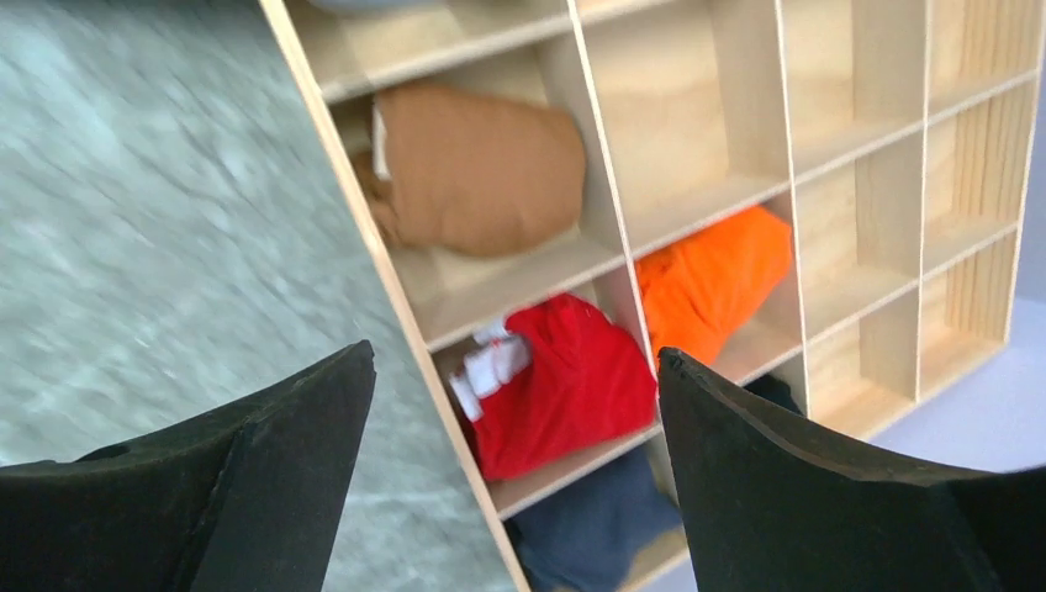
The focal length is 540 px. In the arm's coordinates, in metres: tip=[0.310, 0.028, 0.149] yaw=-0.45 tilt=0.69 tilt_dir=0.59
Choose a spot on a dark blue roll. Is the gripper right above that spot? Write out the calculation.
Dark blue roll: pixel (592, 530)
Spot straight below the gripper: (417, 260)
Offset right in the picture: about 0.087 m
Offset up in the picture: about -0.166 m
Picture right, in the arm's axes = (cos(yaw), sin(yaw)) = (cos(-0.45), sin(-0.45)) = (0.900, -0.435)
Picture up, in the arm's axes = (-sin(yaw), cos(yaw)) = (0.435, 0.900)
Move = offset right * picture right + offset up * picture up = 0.087 * (0.900, -0.435) + (-0.166) * (0.435, 0.900) = (0.006, -0.187) m
New position = tip + move = (0.310, 0.028) + (0.006, -0.187) = (0.316, -0.159) m
Length of the move = sqrt(0.006^2 + (-0.187)^2) = 0.187 m
Lined up (within 0.02 m)? 0.187 >= 0.02, so no
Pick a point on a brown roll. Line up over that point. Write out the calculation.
Brown roll: pixel (481, 167)
Spot straight below the gripper: (417, 260)
Offset right in the picture: about 0.023 m
Offset up in the picture: about 0.048 m
Picture right, in the arm's axes = (cos(yaw), sin(yaw)) = (cos(-0.45), sin(-0.45)) = (0.900, -0.435)
Picture up, in the arm's axes = (-sin(yaw), cos(yaw)) = (0.435, 0.900)
Move = offset right * picture right + offset up * picture up = 0.023 * (0.900, -0.435) + 0.048 * (0.435, 0.900) = (0.042, 0.033) m
New position = tip + move = (0.310, 0.028) + (0.042, 0.033) = (0.352, 0.061) m
Length of the move = sqrt(0.042^2 + 0.033^2) = 0.053 m
Lined up already (within 0.02 m)? 0.053 >= 0.02, so no
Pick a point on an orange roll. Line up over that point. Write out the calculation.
Orange roll: pixel (716, 278)
Spot straight below the gripper: (417, 260)
Offset right in the picture: about 0.158 m
Offset up in the picture: about -0.016 m
Picture right, in the arm's axes = (cos(yaw), sin(yaw)) = (cos(-0.45), sin(-0.45)) = (0.900, -0.435)
Picture up, in the arm's axes = (-sin(yaw), cos(yaw)) = (0.435, 0.900)
Move = offset right * picture right + offset up * picture up = 0.158 * (0.900, -0.435) + (-0.016) * (0.435, 0.900) = (0.135, -0.083) m
New position = tip + move = (0.310, 0.028) + (0.135, -0.083) = (0.445, -0.055) m
Length of the move = sqrt(0.135^2 + (-0.083)^2) = 0.158 m
Lined up already (within 0.02 m)? 0.158 >= 0.02, so no
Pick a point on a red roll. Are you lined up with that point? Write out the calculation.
Red roll: pixel (574, 382)
Spot straight below the gripper: (417, 260)
Offset right in the picture: about 0.065 m
Offset up in the picture: about -0.058 m
Picture right, in the arm's axes = (cos(yaw), sin(yaw)) = (cos(-0.45), sin(-0.45)) = (0.900, -0.435)
Picture up, in the arm's axes = (-sin(yaw), cos(yaw)) = (0.435, 0.900)
Move = offset right * picture right + offset up * picture up = 0.065 * (0.900, -0.435) + (-0.058) * (0.435, 0.900) = (0.033, -0.080) m
New position = tip + move = (0.310, 0.028) + (0.033, -0.080) = (0.343, -0.052) m
Length of the move = sqrt(0.033^2 + (-0.080)^2) = 0.087 m
Lined up (within 0.02 m)? 0.087 >= 0.02, so no
